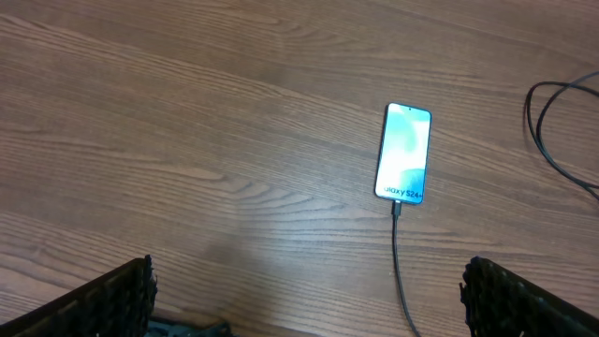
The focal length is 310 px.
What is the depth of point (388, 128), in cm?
48.4
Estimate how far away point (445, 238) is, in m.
0.462
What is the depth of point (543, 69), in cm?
55.3
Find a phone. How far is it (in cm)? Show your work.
Position in the image: (406, 129)
Edge pixels: (380, 150), (427, 156)
Apparent size = sqrt((427 - 380)**2 + (156 - 150)**2) = 47 px
Physical size ~ 7.5 cm
Distance = focal length * physical size / apparent size = 310 * 7.5 / 47 = 49.5 cm
